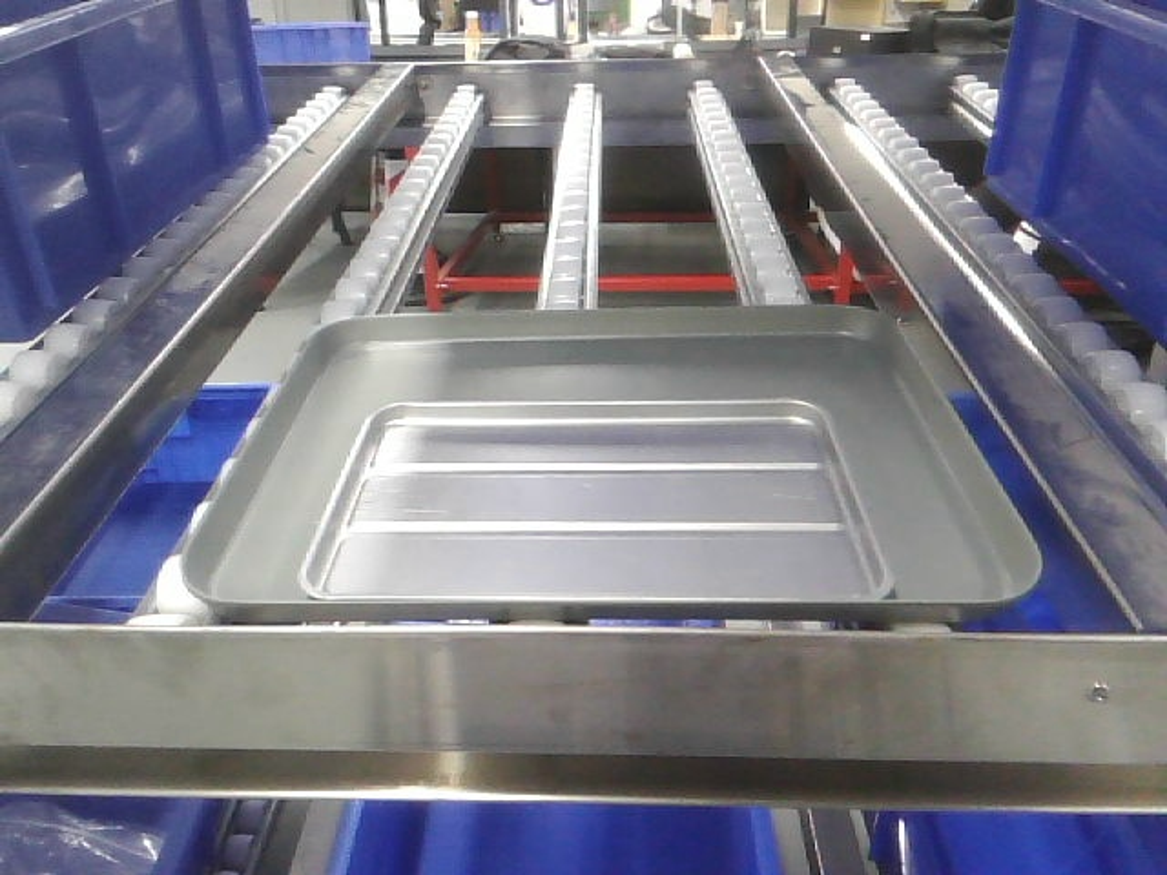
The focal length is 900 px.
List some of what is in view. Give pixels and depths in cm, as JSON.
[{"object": "silver metal tray", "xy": [462, 463], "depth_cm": 43.9}]
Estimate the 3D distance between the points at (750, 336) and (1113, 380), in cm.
20.6
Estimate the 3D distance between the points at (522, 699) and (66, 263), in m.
0.45
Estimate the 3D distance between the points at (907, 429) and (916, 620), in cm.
14.1
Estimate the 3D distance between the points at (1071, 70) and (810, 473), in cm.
40.5
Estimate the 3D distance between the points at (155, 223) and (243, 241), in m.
0.11
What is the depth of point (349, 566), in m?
0.38
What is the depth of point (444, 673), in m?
0.33
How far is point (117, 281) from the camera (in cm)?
64.1
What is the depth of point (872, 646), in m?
0.32
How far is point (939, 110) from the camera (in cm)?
113.0
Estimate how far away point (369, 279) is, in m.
0.66
